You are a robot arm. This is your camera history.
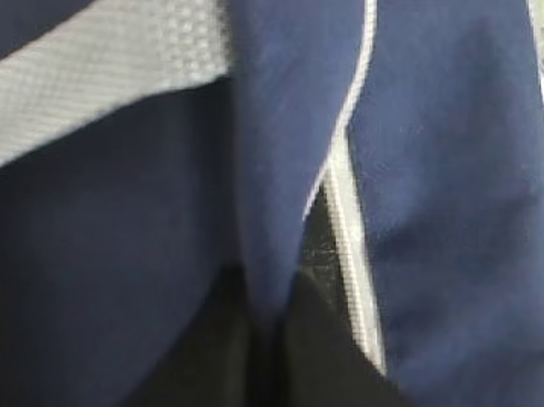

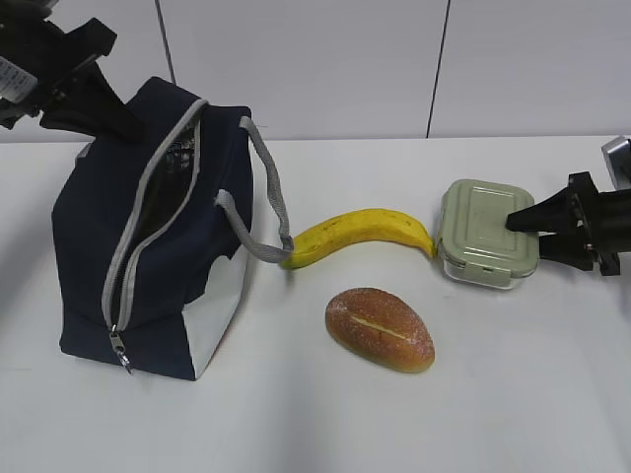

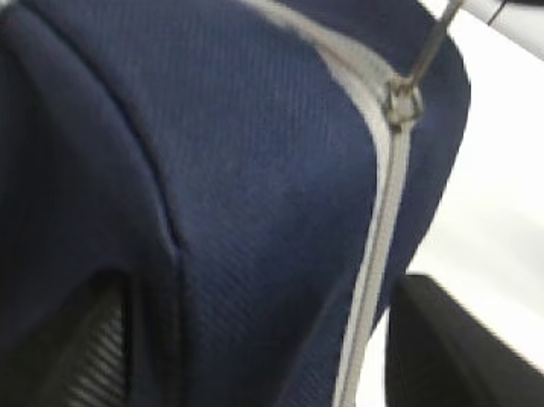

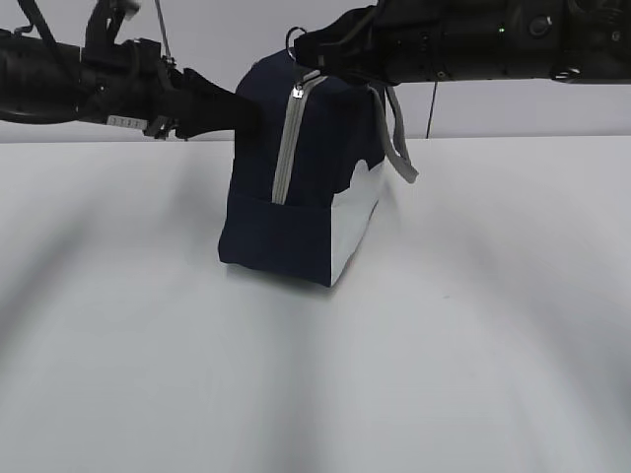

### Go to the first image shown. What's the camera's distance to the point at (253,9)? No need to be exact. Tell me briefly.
The depth of the point at (253,9) is 0.10 m.

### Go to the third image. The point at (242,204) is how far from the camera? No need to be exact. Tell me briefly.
The point at (242,204) sits 0.12 m from the camera.

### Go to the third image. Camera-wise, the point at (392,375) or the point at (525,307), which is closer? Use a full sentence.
Weighing the point at (392,375) against the point at (525,307) for camera distance, the nearer is the point at (392,375).

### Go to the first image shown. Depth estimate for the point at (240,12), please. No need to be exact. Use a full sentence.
The camera is separated from the point at (240,12) by 0.10 m.

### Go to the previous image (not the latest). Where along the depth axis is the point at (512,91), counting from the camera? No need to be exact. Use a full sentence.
Looking through the camera, the point at (512,91) is about 0.67 m away.

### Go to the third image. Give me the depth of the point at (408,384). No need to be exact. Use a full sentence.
From where the picture was taken, the point at (408,384) is about 0.11 m away.

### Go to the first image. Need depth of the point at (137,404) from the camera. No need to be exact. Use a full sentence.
From the lens, the point at (137,404) is about 0.08 m away.

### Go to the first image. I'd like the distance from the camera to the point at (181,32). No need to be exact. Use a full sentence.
The estimated depth of the point at (181,32) from the camera is 0.10 m.

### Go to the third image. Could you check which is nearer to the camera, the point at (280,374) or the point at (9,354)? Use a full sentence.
When the point at (280,374) and the point at (9,354) are compared by distance to the camera, the closer is the point at (9,354).

